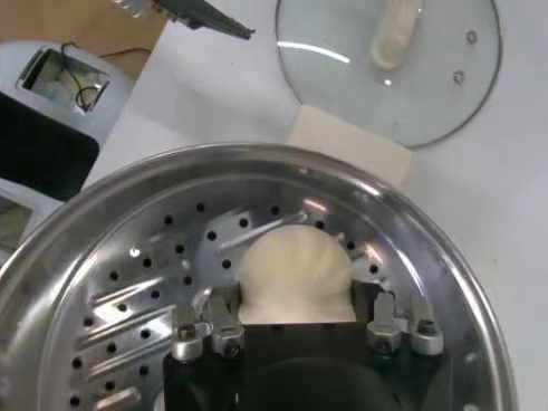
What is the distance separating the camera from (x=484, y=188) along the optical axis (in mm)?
435

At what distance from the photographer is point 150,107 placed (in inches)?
16.72

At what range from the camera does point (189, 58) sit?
0.431 meters

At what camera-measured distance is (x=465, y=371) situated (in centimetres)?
20.9

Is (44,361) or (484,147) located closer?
(44,361)

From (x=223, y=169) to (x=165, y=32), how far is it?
274mm

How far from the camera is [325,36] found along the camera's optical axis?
1.427 feet

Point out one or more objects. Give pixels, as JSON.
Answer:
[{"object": "glass cover", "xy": [387, 66]}]

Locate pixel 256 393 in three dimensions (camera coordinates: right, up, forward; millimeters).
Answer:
(-6, -64, 124)

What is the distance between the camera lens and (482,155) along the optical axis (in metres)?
0.439

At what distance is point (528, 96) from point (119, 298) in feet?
1.676

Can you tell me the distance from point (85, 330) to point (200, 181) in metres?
0.130

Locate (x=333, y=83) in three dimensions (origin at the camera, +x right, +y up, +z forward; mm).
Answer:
(70, 143, 432)

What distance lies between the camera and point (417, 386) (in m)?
0.125

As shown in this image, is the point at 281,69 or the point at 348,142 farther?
the point at 281,69

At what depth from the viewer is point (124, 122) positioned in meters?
0.422

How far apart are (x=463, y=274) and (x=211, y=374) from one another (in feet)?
0.491

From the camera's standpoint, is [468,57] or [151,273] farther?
[468,57]
